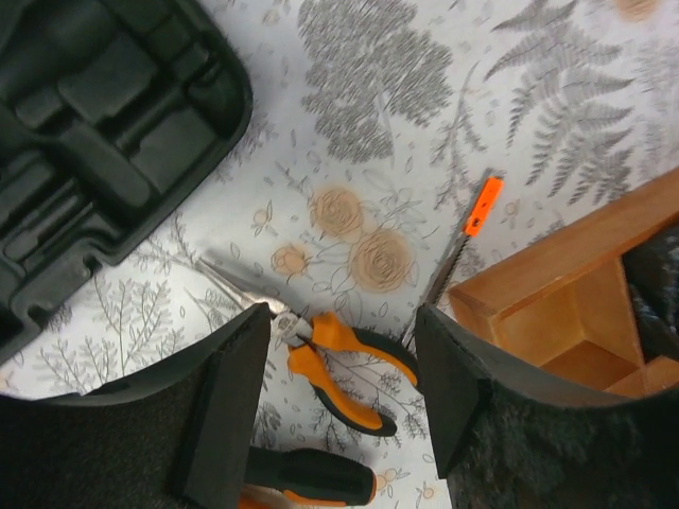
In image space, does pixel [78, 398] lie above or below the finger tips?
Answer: below
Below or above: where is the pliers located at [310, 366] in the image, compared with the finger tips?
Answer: below
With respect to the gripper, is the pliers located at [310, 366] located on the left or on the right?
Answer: left
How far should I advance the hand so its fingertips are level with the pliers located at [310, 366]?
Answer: 23 mm
